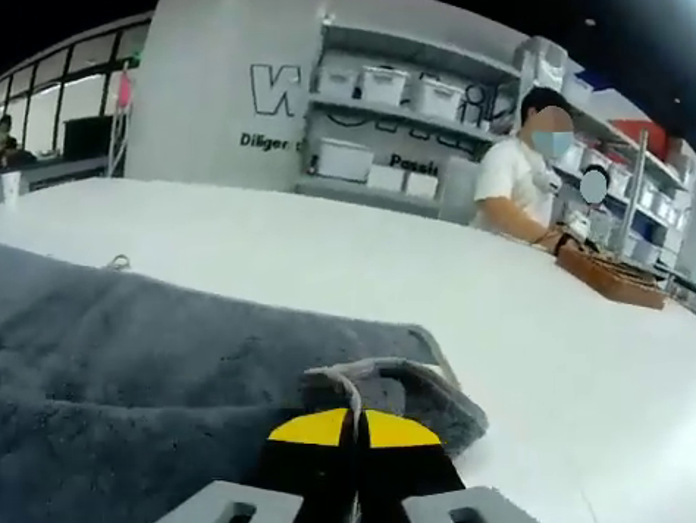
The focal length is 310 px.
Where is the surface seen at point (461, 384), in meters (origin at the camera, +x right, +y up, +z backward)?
(0.090, -0.097, -0.221)

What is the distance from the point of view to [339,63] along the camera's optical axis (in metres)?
2.207

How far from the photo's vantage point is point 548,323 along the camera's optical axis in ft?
1.165

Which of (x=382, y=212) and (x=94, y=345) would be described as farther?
(x=382, y=212)

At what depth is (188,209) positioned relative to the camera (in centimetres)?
60.0

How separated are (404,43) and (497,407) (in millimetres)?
2314

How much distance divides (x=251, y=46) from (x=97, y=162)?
1.719m

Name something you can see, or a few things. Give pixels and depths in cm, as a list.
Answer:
- grey towel (107, 388): 13.5 cm
- white table (593, 373): 24.6 cm

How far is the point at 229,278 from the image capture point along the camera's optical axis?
331 millimetres

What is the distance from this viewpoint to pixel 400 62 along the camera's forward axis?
221.0cm

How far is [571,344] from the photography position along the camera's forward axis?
306 mm

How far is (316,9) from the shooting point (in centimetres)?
206.1

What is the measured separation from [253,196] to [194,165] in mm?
2029

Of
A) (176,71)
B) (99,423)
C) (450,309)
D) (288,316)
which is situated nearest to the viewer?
(99,423)

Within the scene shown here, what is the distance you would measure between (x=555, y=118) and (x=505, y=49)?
1.992 m

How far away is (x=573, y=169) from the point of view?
79.38 inches

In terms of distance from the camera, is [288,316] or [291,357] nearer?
[291,357]

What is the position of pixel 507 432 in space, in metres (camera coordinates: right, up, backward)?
(0.111, -0.118, -0.172)
